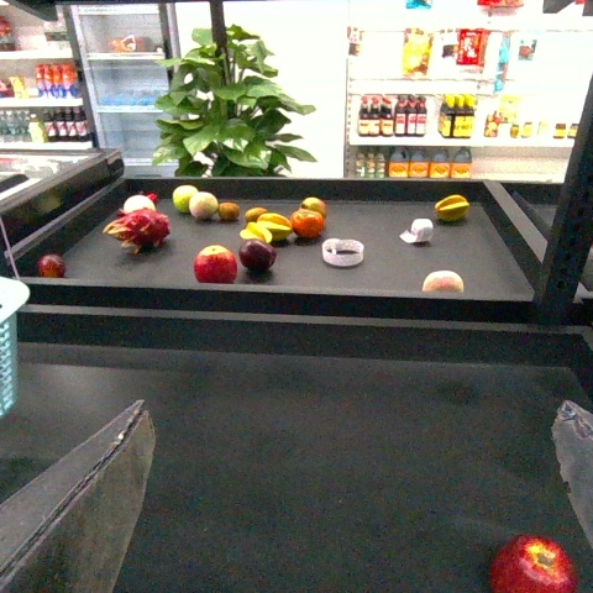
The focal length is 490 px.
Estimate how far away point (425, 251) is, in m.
1.165
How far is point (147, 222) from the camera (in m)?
1.184
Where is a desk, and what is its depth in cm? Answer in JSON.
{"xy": [337, 496], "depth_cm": 59.5}
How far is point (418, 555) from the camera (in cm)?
52.9
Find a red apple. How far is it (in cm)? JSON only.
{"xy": [533, 566], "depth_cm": 44.8}
